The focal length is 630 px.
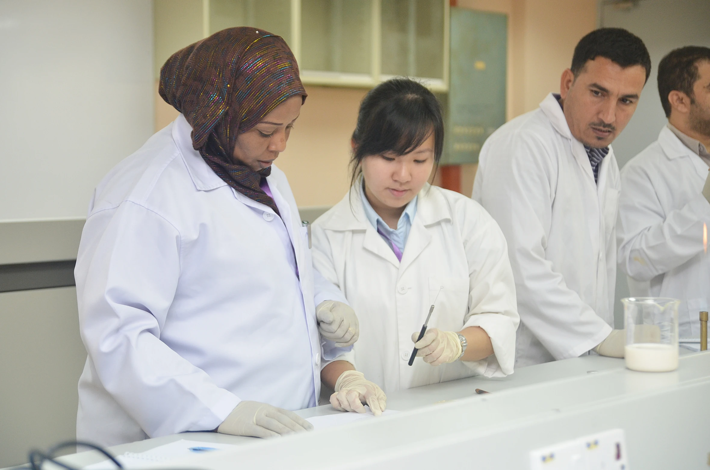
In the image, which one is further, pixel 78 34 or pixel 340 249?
pixel 78 34

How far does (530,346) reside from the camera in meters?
1.87

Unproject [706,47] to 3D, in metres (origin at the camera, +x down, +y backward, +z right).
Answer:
(-0.70, -2.35, 1.30)

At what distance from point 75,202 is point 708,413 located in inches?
91.7

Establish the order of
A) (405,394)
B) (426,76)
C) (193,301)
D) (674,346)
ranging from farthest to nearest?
1. (426,76)
2. (405,394)
3. (193,301)
4. (674,346)

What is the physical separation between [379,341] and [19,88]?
1743 mm

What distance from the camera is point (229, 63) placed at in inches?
45.8

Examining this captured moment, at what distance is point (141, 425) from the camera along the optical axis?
1101 mm

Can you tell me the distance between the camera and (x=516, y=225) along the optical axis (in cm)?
177

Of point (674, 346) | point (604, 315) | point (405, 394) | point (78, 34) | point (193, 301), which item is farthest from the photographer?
point (78, 34)

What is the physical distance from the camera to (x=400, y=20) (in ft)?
10.8

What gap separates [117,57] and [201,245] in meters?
1.75

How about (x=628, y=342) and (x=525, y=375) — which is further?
(x=525, y=375)

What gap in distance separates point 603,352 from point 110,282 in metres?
1.27

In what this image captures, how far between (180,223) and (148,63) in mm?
1789

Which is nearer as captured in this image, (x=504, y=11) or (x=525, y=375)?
(x=525, y=375)

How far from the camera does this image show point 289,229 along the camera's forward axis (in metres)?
1.31

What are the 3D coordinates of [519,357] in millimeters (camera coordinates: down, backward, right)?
(365, -1888, 492)

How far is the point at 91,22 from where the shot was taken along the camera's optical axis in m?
2.51

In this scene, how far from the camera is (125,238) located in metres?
1.07

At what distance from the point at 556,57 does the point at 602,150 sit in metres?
2.08

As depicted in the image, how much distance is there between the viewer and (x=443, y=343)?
4.36ft

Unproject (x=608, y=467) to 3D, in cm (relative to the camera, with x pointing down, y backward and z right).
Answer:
(25, -68, 27)
